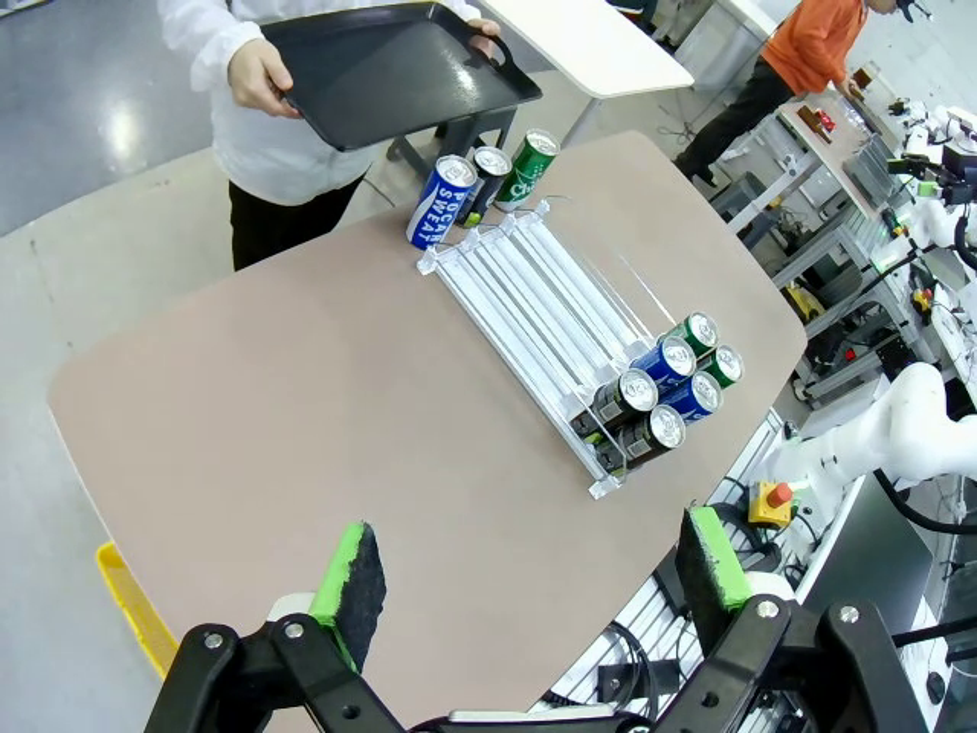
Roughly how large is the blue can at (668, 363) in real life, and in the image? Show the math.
True size ≈ 5.1 cm
Endpoints: (654, 349), (684, 380)
Size in the image = √((684 - 654)² + (380 - 349)²) = 43 px
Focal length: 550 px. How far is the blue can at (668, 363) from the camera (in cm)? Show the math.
Distance from the camera = focal length · true size / size in the image = 550 · 5.1 / 43 = 65.2 cm
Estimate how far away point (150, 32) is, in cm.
180.8
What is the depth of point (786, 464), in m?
0.991
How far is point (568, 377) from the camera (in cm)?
71.9
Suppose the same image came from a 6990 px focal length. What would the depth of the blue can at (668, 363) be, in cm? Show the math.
Distance from the camera = focal length · true size / size in the image = 6990 · 5.1 / 43 = 829.0 cm
